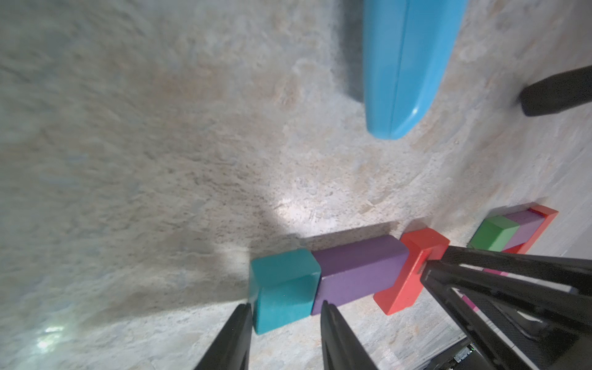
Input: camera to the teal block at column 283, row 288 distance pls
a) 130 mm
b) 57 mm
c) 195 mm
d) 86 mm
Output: d
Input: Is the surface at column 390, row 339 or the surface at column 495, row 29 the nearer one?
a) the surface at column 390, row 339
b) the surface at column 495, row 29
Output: b
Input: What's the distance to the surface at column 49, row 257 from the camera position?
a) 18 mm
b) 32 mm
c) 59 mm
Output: c
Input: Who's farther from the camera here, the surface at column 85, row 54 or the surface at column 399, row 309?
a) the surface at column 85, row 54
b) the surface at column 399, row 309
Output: b
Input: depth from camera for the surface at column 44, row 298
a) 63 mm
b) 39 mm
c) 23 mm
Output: a
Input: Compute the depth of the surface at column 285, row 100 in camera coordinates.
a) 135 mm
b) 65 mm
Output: b
